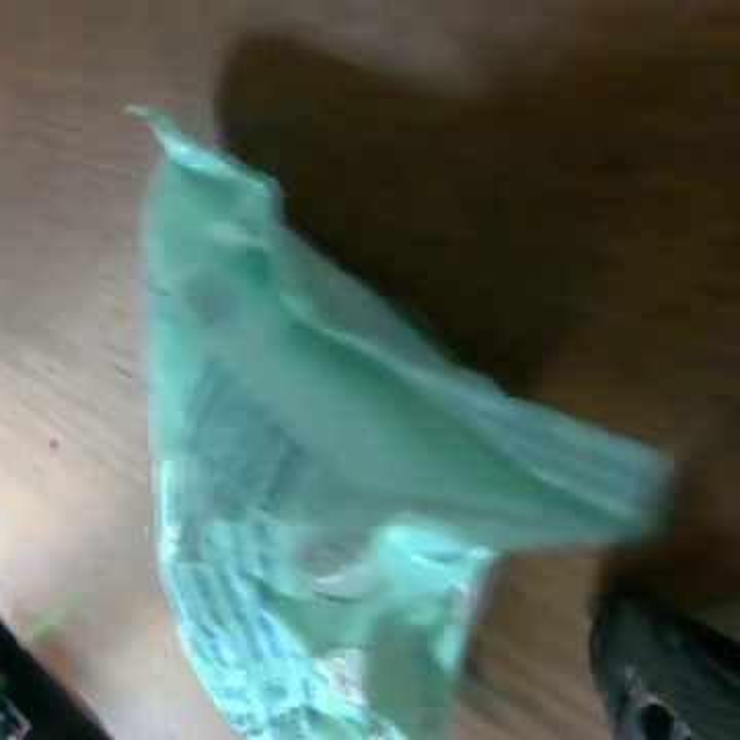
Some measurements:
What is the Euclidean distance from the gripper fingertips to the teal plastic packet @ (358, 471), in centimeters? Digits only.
2.9

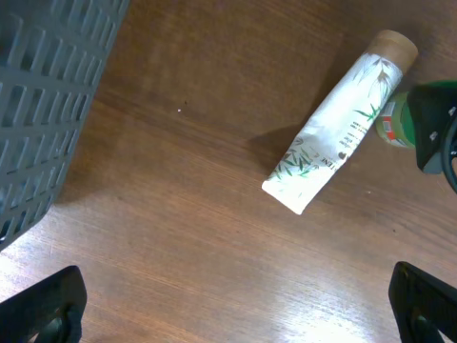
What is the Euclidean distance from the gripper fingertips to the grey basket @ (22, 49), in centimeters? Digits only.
18.2

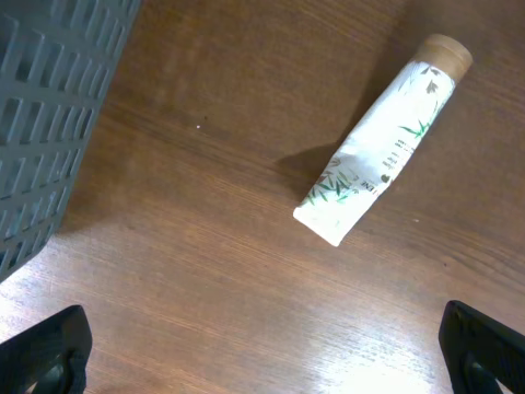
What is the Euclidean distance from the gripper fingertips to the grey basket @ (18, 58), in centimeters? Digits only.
18.4

